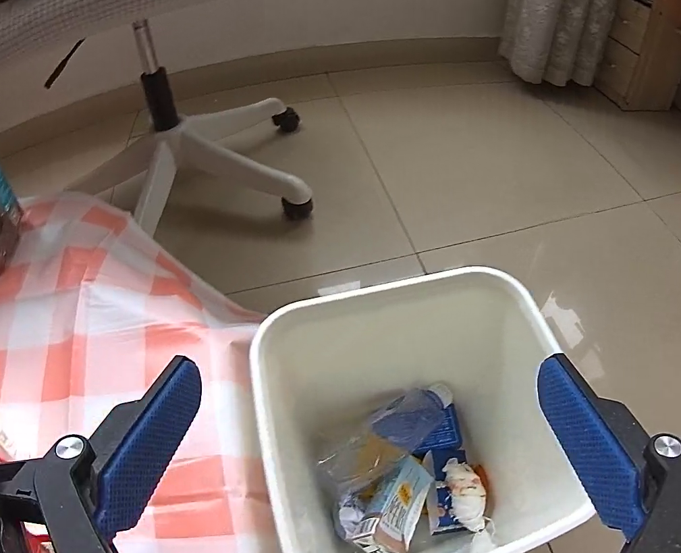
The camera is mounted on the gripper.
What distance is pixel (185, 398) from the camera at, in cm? 10.6
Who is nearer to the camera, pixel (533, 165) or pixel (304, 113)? pixel (533, 165)
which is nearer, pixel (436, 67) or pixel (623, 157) pixel (623, 157)
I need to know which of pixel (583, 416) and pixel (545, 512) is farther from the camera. pixel (545, 512)
